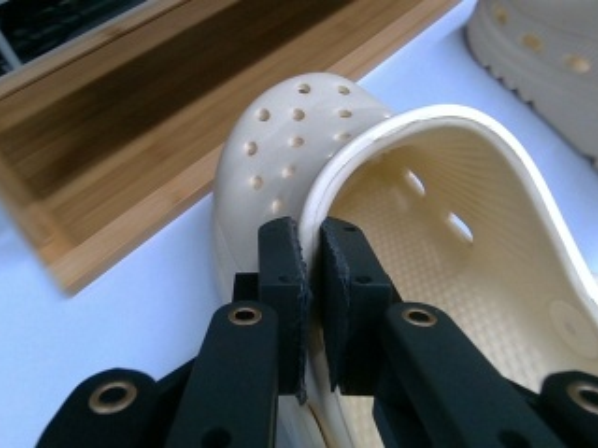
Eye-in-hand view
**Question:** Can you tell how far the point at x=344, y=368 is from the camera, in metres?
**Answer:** 0.081 m

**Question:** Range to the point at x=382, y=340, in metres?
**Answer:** 0.073 m

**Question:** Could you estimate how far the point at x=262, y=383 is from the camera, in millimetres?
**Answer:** 57 mm

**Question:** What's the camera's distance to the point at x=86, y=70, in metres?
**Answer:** 0.334 m

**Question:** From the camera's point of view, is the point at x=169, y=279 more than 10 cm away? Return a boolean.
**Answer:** True

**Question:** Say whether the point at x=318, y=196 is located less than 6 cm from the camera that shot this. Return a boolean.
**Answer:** False

